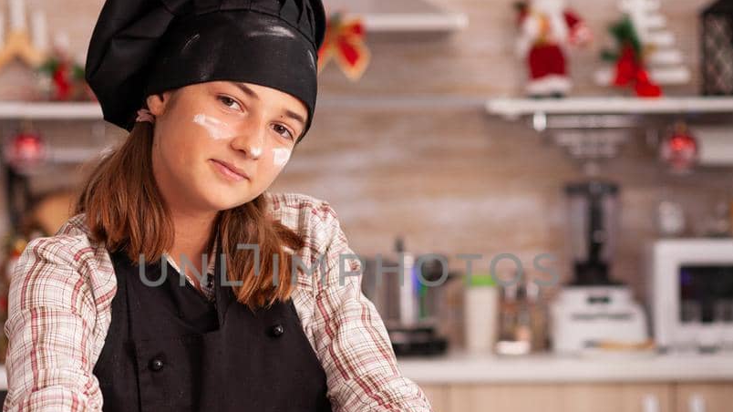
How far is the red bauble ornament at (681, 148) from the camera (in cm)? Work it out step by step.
Endpoints: (679, 124), (679, 173)
Actual size ~ 12.7 cm
Size in pixels = 173 - 124 = 49 px
Focal length ~ 1410 px
Depth = focal length * actual size / size in pixels = 1410 * 12.7 / 49 = 365.4 cm
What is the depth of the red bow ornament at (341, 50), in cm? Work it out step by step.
Endpoints: (348, 13), (348, 79)
Actual size ~ 16.2 cm
Size in pixels = 79 - 13 = 66 px
Depth = focal length * actual size / size in pixels = 1410 * 16.2 / 66 = 346.1 cm
